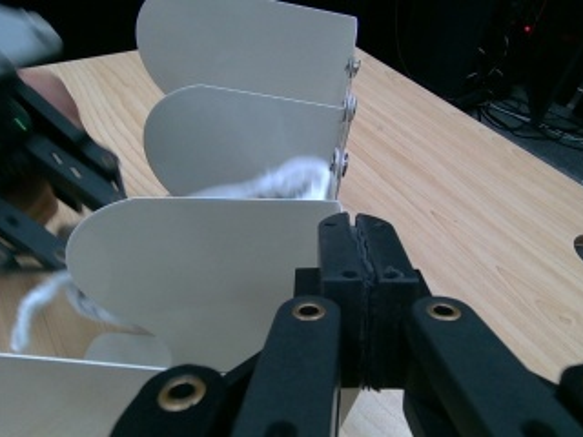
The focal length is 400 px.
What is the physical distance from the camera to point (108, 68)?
497mm

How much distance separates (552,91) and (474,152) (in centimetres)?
130.2

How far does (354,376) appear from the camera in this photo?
0.256 ft

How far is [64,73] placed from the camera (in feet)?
1.569

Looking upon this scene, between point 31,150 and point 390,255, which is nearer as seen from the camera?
point 390,255

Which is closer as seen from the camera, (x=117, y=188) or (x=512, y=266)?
(x=117, y=188)

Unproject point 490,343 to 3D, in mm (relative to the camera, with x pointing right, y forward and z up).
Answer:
(30, 58, -19)

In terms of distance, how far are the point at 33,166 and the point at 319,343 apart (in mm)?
187

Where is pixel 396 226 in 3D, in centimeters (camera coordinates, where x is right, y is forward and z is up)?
(9.3, 34.4, -0.7)

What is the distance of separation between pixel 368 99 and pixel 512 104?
5.548ft

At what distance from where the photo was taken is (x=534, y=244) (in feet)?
1.113

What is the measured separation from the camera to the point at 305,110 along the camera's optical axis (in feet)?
0.595

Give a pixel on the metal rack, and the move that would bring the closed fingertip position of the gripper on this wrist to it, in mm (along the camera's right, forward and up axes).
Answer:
[199, 274], offset (-45, 15, -11)

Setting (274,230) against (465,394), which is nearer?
(465,394)

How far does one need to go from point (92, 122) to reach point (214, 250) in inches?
14.37

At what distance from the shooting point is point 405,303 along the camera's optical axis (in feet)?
0.245

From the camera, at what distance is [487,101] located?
1776 mm

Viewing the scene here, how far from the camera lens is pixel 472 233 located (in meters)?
0.344
